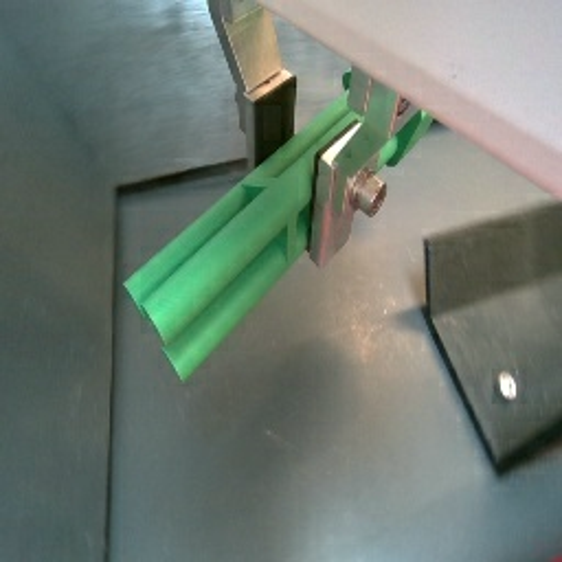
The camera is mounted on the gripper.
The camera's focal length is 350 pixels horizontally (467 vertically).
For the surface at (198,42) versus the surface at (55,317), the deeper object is the surface at (198,42).
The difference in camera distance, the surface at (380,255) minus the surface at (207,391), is 1.9 inches.
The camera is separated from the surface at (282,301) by 9.5 inches.
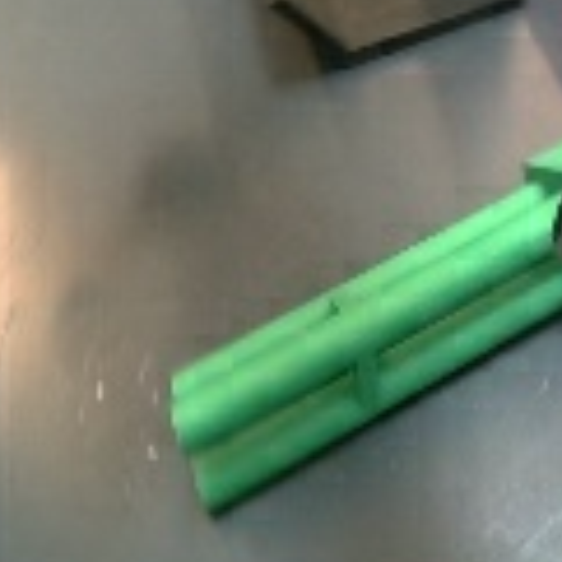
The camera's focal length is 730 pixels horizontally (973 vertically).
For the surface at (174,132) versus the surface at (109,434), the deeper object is the surface at (174,132).
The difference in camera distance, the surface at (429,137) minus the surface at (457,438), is 1.8 inches.
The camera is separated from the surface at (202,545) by 8.5 inches.
